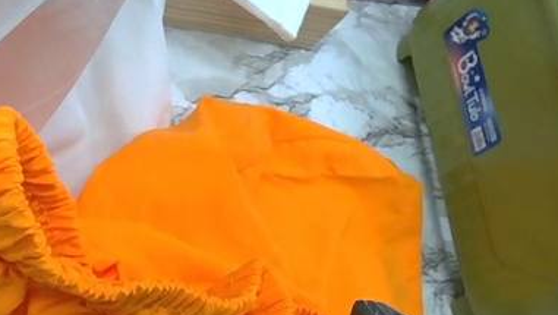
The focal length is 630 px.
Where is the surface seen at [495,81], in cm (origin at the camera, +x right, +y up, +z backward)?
(16.3, 5.6, -52.0)

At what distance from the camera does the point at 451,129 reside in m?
0.554

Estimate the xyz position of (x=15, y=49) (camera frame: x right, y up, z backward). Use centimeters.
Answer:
(-10.9, 4.5, -25.6)

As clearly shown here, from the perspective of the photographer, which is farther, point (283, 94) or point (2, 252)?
point (283, 94)

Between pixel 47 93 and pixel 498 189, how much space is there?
34.7 cm

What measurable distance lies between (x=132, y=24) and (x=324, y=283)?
0.708ft

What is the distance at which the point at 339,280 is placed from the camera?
1.508ft

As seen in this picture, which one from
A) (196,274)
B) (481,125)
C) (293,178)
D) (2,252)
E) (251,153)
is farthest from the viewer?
(481,125)

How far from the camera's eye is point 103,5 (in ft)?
0.894

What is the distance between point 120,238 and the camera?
1.098 feet

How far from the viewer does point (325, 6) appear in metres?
0.526

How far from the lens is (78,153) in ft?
1.303

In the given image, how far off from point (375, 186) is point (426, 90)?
0.401 ft

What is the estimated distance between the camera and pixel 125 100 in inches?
15.61

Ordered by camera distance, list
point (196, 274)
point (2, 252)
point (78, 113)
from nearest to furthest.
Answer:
point (2, 252) < point (196, 274) < point (78, 113)

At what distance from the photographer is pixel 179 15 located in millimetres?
482

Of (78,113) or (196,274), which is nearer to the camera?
(196,274)

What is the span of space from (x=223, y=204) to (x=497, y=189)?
24.2cm

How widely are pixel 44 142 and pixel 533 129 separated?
1.113 ft

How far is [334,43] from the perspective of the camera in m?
0.600

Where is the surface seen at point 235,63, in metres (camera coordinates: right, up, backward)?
(-0.037, 0.073, -0.517)

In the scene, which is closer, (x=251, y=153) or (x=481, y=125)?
(x=251, y=153)

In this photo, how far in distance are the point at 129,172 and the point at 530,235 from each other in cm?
29.4
